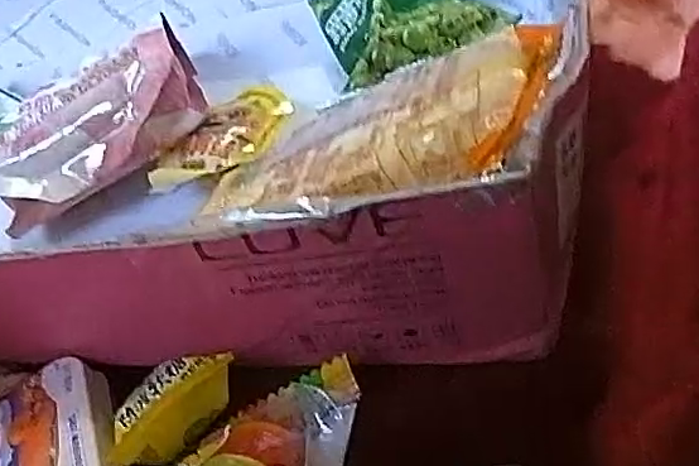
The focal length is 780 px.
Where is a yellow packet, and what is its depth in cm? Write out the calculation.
Pixel: (179, 398)
Opposite edges: (119, 464), (221, 353)
Apparent size = sqrt((221 - 119)^2 + (464 - 353)^2) = 151 px
Physical size ≈ 3.2 cm
Distance from the camera = focal length * physical size / apparent size = 780 * 3.2 / 151 = 16.5 cm
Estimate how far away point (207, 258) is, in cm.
14.7
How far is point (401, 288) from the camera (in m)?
0.148
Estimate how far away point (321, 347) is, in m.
0.166
